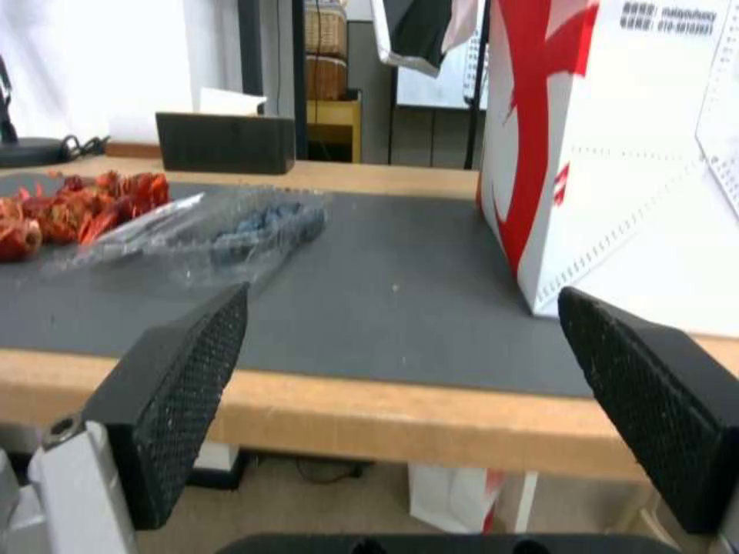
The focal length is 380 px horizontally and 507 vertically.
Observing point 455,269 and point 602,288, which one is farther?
point 455,269

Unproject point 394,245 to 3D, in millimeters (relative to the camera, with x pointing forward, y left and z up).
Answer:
(409, -27, 28)

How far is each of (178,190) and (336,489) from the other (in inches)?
33.29

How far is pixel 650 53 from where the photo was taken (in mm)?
235

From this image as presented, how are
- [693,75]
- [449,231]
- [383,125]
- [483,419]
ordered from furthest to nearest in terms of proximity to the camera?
[383,125] > [449,231] > [693,75] > [483,419]

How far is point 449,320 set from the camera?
11.03 inches

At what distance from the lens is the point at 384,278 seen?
1.107 ft

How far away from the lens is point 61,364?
0.224 metres

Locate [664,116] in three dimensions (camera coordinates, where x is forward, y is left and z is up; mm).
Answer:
(244, -195, 81)

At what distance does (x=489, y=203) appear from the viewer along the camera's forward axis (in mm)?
430

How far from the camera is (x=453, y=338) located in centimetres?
26.0

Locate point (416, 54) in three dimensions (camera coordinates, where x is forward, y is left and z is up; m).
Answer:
(1.076, -0.137, 0.488)

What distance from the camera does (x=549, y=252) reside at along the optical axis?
272 millimetres

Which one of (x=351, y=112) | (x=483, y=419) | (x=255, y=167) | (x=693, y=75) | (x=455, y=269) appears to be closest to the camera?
(x=483, y=419)

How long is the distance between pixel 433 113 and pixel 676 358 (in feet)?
8.833

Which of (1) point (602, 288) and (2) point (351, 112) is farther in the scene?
(2) point (351, 112)

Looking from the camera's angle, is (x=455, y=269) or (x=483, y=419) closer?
(x=483, y=419)

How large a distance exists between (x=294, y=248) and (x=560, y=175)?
0.790 feet

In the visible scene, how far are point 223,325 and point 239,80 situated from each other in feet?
3.585

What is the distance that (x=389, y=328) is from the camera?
269 mm

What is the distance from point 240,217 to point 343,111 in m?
1.953

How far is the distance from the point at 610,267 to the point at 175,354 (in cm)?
28.9

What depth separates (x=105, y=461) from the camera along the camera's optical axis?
2.49 inches
